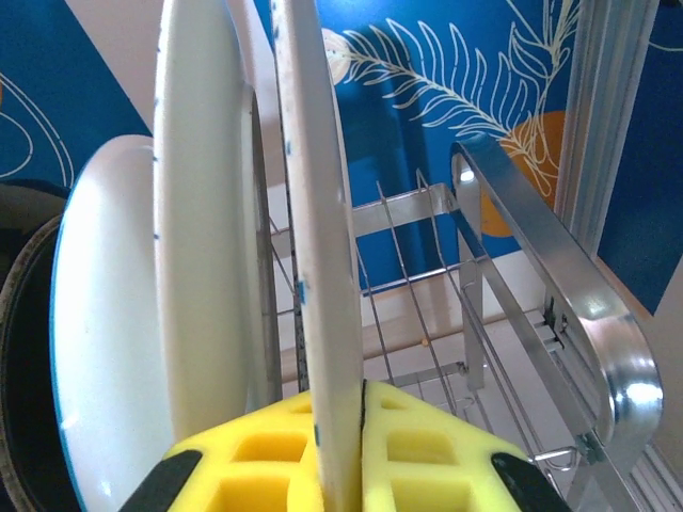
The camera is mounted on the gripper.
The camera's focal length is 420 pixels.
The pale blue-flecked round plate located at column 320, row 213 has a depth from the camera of 6cm.
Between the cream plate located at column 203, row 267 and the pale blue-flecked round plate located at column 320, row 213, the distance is 4cm.
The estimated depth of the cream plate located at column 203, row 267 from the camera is 8cm.
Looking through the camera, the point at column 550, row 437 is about 49cm away.
